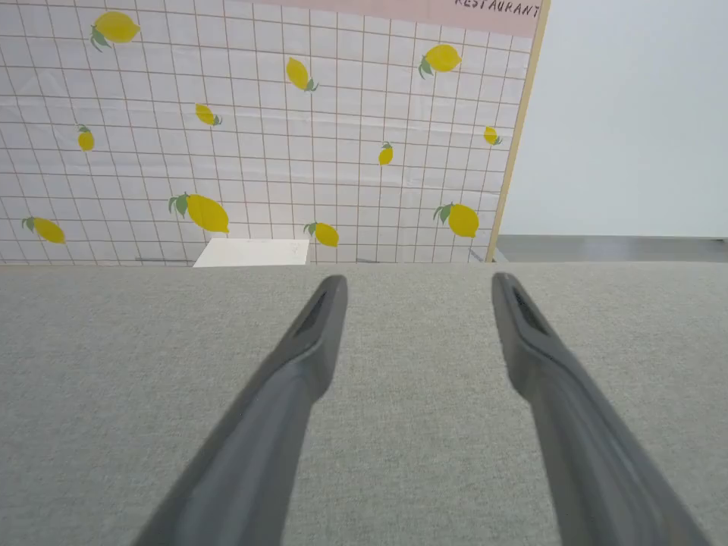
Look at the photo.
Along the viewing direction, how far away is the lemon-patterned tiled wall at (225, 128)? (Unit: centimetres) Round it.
About 75 cm.

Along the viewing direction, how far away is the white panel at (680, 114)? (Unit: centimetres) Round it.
About 95 cm.

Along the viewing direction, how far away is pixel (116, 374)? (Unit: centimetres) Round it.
About 25 cm.

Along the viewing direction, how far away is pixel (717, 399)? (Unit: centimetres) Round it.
About 23 cm.

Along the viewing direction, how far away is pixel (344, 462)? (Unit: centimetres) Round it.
About 20 cm.

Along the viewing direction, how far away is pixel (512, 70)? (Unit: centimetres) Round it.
About 72 cm.

